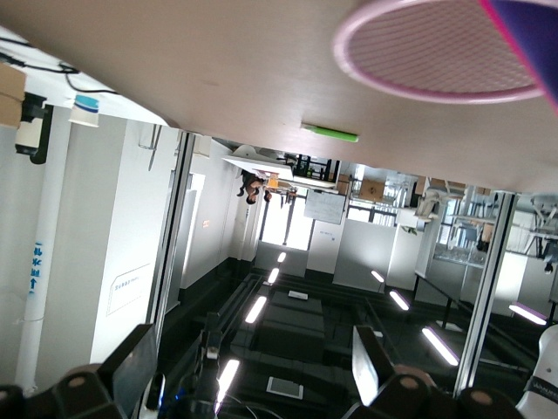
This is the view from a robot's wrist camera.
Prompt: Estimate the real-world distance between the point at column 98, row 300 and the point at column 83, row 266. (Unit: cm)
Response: 29 cm.

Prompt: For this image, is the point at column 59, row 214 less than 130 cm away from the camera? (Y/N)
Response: N.

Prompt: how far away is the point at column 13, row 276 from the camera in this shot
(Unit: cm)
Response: 241 cm.

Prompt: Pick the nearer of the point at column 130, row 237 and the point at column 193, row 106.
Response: The point at column 193, row 106.

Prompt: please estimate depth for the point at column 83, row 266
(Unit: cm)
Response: 256 cm.

